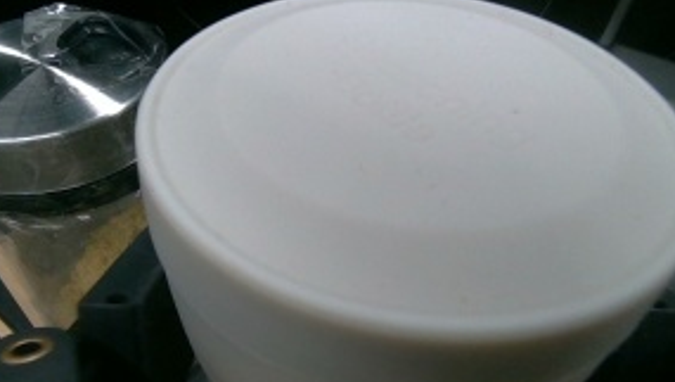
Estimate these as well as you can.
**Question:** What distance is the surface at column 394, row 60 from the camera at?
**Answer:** About 7 centimeters.

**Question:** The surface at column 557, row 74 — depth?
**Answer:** About 7 centimeters.

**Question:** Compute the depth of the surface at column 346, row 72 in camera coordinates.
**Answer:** About 7 centimeters.

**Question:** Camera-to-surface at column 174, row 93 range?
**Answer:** About 6 centimeters.

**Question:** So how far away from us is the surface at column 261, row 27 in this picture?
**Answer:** About 7 centimeters.

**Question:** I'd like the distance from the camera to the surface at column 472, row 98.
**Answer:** About 6 centimeters.

